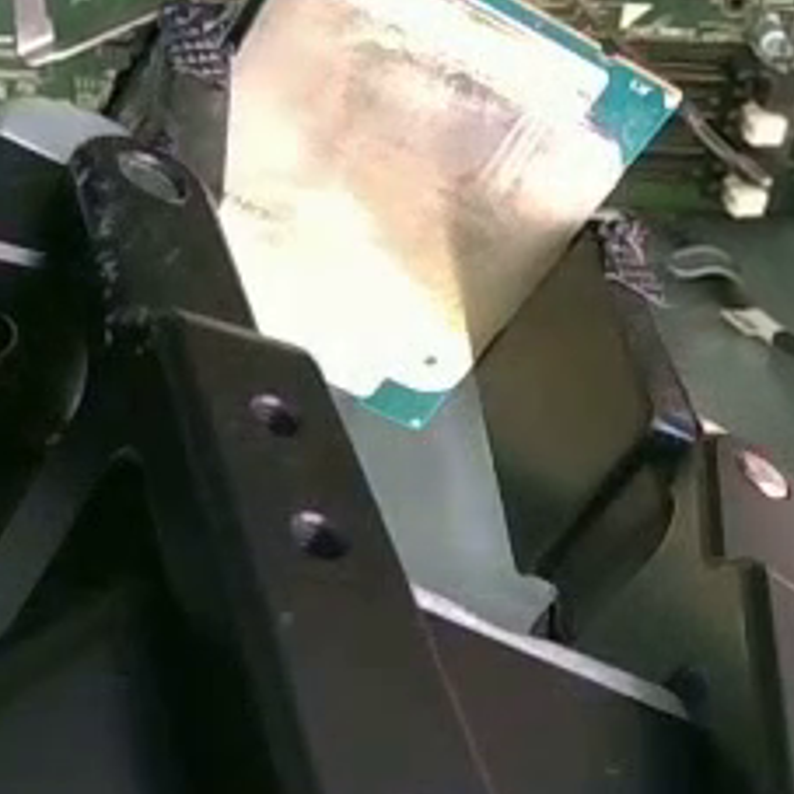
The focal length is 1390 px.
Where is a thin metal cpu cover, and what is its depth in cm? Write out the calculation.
Position in the image: (424, 134)
Endpoints: (233, 71), (546, 264)
Apparent span = √((546 − 233)² + (264 − 71)²) = 368 px
True span ≈ 4.0 cm
Distance = focal length × true span ÷ apparent span = 1390 × 4.0 ÷ 368 = 15.1 cm
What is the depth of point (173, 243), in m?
0.106
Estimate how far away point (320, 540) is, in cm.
8.0
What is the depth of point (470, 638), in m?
0.086
